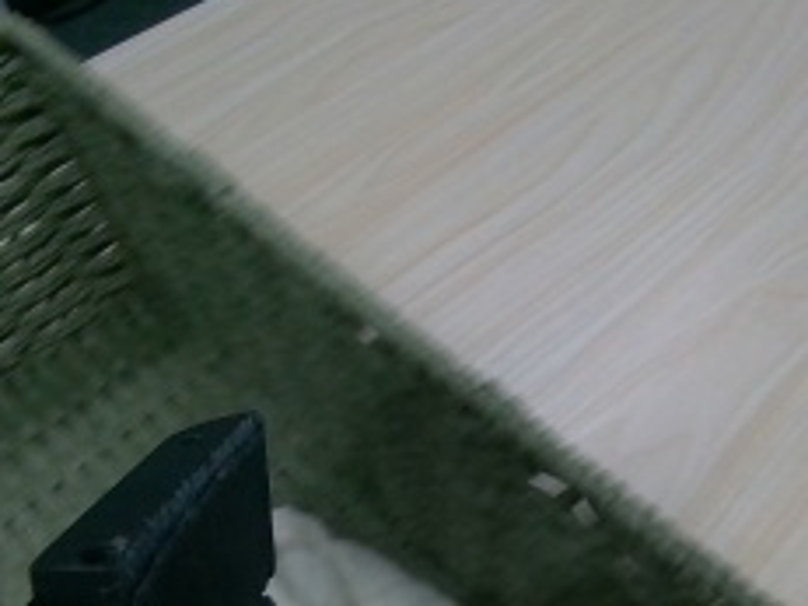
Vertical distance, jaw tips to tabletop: 14.8 cm.
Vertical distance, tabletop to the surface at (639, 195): 0.0 cm.
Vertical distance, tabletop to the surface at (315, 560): 2.7 cm.
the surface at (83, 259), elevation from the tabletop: 3.4 cm.
